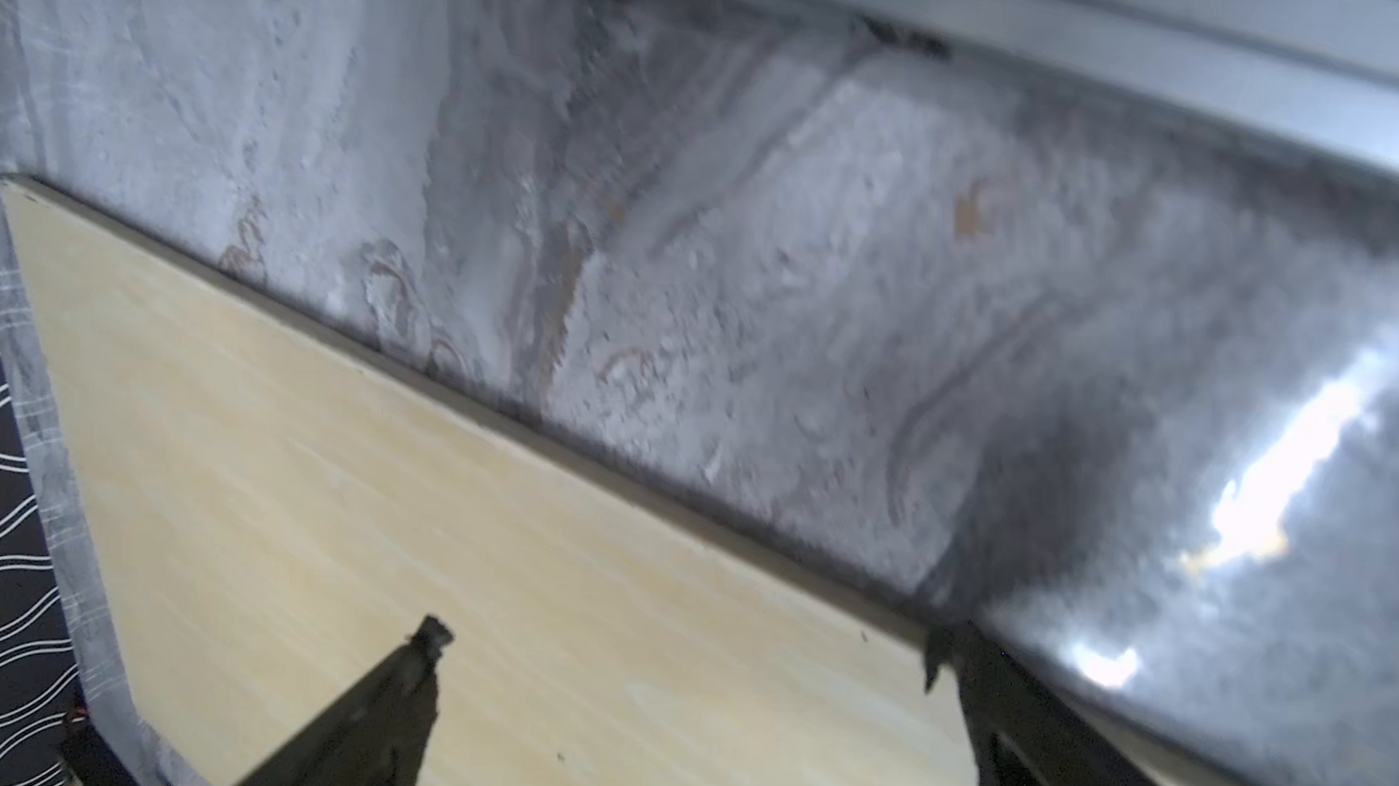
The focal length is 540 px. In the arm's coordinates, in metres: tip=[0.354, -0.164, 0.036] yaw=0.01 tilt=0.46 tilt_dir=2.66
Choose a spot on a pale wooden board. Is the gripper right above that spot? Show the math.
Pale wooden board: at (685, 704)
Spot straight below the gripper: (748, 592)
Gap right in the picture ≈ -0.017 m
Gap up in the picture ≈ -0.038 m
Picture right, in the arm's axes = (cos(yaw), sin(yaw)) = (cos(0.01), sin(0.01)) = (1.000, 0.010)
Picture up, in the arm's axes = (-sin(yaw), cos(yaw)) = (-0.010, 1.000)
Move = gap right × picture right + gap up × picture up = -0.017 × (1.000, 0.010) + (-0.038) × (-0.010, 1.000) = (-0.017, -0.038) m
Target = tip + move = (0.354, -0.164) + (-0.017, -0.038) = (0.337, -0.202) m
Distance to move = √((-0.017)² + (-0.038)²) = 0.042 m
Lined up (within 0.02 m)? 0.042 ≥ 0.02, so no
